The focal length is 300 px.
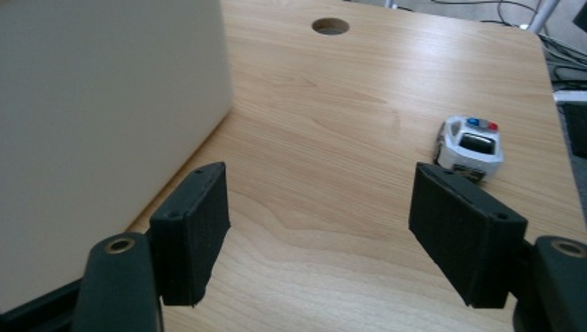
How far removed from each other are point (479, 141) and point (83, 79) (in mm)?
242

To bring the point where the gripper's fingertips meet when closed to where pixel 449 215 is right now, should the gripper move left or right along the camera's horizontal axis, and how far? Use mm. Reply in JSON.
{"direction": "right", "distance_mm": 33}

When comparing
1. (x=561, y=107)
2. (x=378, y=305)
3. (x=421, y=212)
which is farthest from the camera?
(x=561, y=107)

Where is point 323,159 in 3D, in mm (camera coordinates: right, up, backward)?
(25, 5, -244)

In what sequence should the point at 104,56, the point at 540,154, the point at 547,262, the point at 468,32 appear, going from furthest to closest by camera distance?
the point at 468,32 > the point at 540,154 > the point at 104,56 > the point at 547,262

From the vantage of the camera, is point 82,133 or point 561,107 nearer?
point 82,133

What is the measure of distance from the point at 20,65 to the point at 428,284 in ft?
0.732

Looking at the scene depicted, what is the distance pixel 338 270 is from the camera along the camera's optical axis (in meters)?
0.185

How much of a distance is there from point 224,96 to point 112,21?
12.1 centimetres

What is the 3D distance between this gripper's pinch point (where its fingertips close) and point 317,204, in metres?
0.107

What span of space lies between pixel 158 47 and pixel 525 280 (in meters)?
0.189

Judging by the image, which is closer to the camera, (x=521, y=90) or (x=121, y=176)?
(x=121, y=176)

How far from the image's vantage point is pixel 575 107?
3.942ft

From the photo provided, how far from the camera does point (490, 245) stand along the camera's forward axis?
6.7 centimetres

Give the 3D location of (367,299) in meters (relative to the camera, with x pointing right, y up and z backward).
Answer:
(0.043, -0.078, -0.175)

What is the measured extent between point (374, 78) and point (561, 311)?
0.295m

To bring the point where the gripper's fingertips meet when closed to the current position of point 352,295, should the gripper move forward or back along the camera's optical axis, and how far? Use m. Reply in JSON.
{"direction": "forward", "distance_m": 0.064}

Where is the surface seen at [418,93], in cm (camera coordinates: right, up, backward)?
(12.6, 7.2, -30.0)

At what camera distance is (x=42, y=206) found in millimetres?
135

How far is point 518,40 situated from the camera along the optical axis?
0.367 meters

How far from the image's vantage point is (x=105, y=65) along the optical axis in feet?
0.470

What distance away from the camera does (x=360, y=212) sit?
0.696 feet

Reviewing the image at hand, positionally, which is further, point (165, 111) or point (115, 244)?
point (165, 111)

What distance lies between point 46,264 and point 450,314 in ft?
0.699

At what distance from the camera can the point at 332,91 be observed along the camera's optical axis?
0.992 ft

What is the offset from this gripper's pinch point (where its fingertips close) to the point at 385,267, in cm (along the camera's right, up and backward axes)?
(4.9, -5.7, -7.4)

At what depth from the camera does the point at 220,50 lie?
23.0 centimetres
